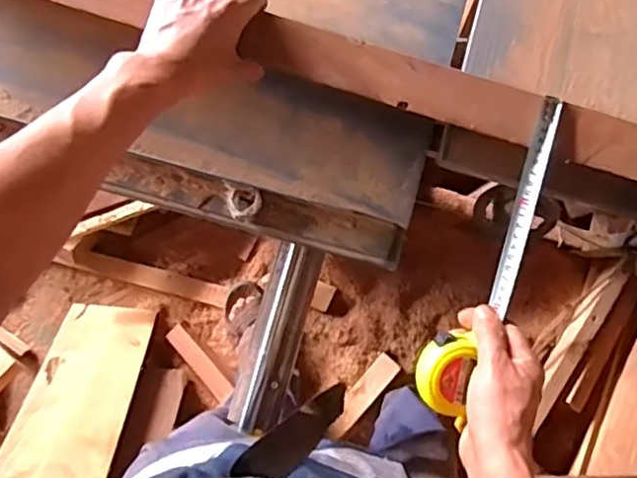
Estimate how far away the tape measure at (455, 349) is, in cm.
53.6
